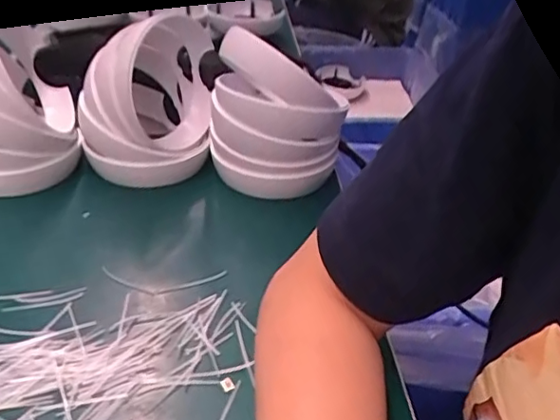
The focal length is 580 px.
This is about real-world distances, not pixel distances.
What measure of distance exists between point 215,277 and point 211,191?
12.6 cm

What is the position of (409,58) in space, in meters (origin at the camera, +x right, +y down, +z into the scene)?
(0.343, -0.400, 1.535)

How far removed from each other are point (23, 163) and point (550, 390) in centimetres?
43.8

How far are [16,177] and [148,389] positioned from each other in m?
0.26

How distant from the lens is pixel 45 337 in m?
0.36

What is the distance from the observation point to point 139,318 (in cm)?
38.5

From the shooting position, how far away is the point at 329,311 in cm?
30.0

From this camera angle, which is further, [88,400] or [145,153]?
[145,153]

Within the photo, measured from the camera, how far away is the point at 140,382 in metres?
0.34

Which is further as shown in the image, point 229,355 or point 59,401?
point 229,355

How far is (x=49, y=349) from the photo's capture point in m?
0.35

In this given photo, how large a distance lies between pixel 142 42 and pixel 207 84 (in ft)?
0.35

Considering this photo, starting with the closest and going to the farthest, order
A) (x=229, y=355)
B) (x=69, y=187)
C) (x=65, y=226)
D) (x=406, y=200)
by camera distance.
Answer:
(x=406, y=200) → (x=229, y=355) → (x=65, y=226) → (x=69, y=187)

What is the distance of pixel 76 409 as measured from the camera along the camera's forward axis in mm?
323

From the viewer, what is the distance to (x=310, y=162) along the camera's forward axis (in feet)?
1.70

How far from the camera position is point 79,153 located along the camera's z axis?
21.91 inches

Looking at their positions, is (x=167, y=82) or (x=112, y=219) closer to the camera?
(x=112, y=219)

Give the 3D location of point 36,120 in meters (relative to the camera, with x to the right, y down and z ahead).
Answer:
(-0.201, -0.074, 0.479)

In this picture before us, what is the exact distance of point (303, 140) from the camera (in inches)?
20.38

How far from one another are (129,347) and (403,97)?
1.41m

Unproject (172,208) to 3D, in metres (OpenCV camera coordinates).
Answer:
(-0.094, -0.001, 0.506)

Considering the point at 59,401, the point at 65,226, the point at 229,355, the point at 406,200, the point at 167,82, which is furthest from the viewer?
the point at 167,82

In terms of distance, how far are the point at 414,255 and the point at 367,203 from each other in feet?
0.12
